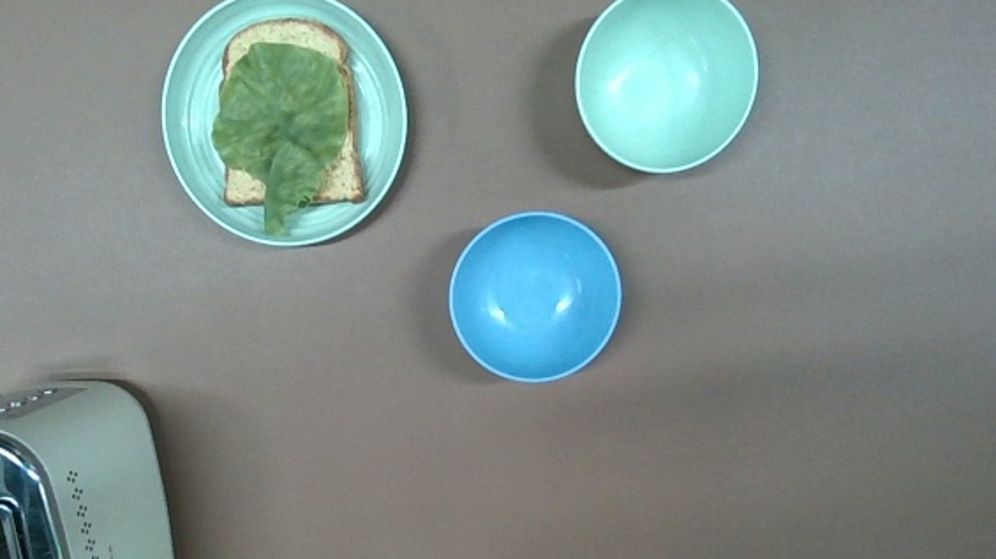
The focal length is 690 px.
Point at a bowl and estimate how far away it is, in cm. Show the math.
Pixel: (668, 57)
Opposite edges: (575, 76), (757, 76)
Size in the image = 757 - 575 = 182 px
Actual size ≈ 13.5 cm
Depth = focal length * actual size / size in the image = 690 * 13.5 / 182 = 51.2 cm
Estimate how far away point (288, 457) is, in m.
0.630
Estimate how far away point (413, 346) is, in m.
0.607
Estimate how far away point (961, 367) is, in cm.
59.4
